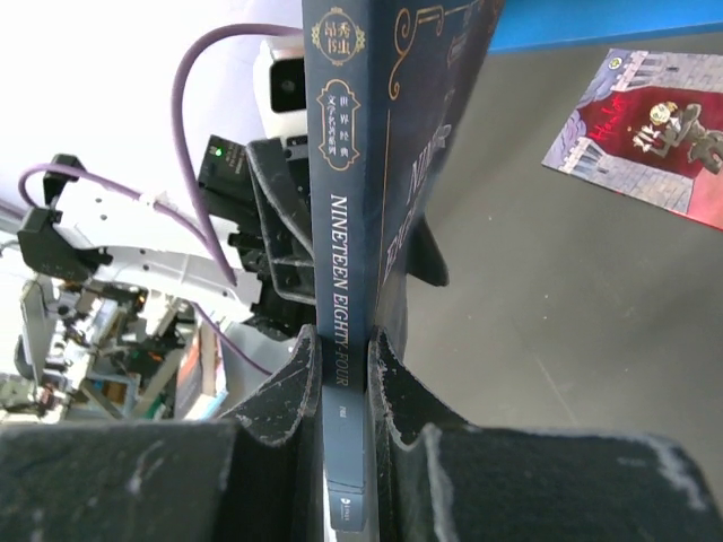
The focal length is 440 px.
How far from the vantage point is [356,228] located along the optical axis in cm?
10.3

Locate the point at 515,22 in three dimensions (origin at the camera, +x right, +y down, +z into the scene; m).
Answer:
(0.207, -0.339, 0.587)

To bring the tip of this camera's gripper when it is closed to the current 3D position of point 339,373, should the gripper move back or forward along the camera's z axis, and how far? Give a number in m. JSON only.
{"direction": "back", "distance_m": 0.049}

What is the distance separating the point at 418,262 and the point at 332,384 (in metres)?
0.17

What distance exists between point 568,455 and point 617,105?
0.49m

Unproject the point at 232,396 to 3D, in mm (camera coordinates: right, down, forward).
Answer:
(-266, 252, 910)

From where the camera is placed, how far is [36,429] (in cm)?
3.4

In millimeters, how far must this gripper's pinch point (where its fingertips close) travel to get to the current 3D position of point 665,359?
297

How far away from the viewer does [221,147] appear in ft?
1.12

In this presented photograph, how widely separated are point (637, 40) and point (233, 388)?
0.87m

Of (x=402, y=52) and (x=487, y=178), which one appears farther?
(x=487, y=178)

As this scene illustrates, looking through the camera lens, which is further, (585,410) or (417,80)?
(585,410)

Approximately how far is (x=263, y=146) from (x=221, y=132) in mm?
577

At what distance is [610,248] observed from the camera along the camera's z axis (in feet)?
1.28

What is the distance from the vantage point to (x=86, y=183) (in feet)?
1.39

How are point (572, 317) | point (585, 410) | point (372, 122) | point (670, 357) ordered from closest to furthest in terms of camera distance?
point (372, 122)
point (670, 357)
point (585, 410)
point (572, 317)

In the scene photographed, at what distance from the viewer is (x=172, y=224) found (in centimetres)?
42.7

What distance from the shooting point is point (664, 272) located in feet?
1.15

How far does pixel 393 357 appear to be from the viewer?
111 millimetres

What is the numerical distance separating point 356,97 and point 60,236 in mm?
453

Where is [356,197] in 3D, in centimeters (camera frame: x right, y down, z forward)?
(-0.1, -1.7, 9.9)

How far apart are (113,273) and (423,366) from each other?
0.38 meters

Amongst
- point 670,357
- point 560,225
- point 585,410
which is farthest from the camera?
point 560,225

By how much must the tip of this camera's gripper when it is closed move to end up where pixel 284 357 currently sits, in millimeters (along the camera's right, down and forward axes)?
(-136, 129, 652)

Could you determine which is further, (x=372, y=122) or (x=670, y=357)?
(x=670, y=357)

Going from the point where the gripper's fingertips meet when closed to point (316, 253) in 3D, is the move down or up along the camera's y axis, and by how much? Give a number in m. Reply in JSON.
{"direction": "up", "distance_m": 0.025}

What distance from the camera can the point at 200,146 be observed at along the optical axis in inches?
31.26
